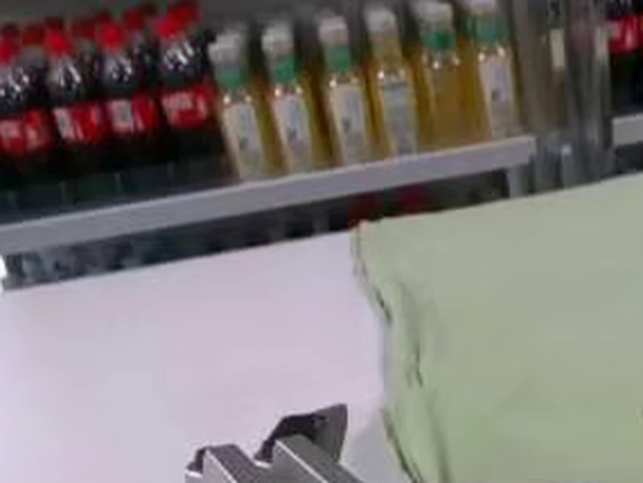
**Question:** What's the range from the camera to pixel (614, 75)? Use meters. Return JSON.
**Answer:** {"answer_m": 1.043}

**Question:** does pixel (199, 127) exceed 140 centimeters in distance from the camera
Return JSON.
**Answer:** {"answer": false}

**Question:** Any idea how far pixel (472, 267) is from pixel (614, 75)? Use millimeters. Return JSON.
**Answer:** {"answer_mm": 688}

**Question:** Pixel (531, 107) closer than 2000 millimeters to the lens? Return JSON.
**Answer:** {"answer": true}

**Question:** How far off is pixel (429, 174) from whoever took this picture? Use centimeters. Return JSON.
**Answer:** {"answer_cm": 106.7}

